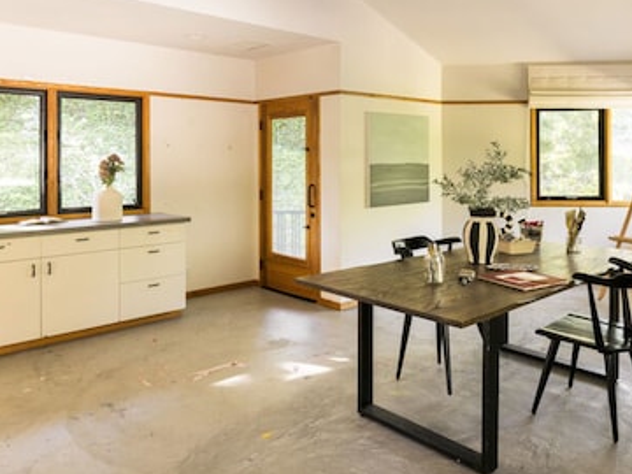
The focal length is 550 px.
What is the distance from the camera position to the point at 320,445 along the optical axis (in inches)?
111

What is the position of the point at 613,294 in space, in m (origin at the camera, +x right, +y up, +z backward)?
(1.64, -0.31, -3.06)

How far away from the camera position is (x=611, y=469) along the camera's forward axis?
2.59 metres

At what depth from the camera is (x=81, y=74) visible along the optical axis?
4.71 meters

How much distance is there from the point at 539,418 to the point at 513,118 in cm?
394

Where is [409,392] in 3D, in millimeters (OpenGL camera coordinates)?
(567, -930, -3395)

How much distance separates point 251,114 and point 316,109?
40.0 inches

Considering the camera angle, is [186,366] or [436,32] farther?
[436,32]

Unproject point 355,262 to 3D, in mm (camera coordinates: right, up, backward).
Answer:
(383, -236, -5366)

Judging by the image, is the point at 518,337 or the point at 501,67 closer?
the point at 518,337

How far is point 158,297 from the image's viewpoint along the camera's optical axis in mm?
4755

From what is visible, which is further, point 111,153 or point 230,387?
point 111,153

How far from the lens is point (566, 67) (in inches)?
228

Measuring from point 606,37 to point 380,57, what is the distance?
7.24 feet

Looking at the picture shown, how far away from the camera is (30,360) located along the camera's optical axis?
12.9 feet

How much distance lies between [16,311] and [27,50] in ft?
7.03

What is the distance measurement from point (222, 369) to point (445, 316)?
1.94 m

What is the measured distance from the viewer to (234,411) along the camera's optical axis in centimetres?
316

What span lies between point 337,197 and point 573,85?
2923 millimetres

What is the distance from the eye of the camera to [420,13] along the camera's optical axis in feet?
16.9

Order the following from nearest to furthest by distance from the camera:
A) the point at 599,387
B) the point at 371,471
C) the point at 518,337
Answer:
the point at 371,471 → the point at 599,387 → the point at 518,337

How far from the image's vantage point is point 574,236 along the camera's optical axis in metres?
3.76

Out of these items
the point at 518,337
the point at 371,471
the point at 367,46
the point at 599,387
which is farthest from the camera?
the point at 367,46
